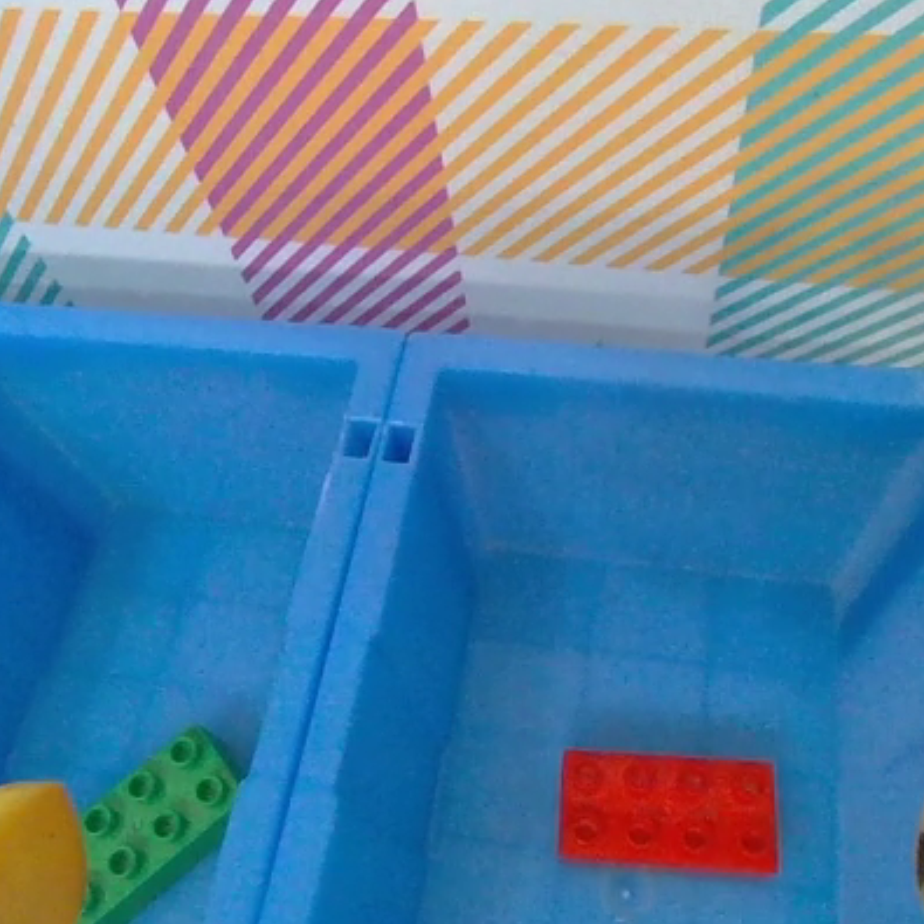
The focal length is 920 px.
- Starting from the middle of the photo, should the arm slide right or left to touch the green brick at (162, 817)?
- left
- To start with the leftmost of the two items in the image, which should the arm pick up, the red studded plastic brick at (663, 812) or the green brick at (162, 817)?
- the green brick
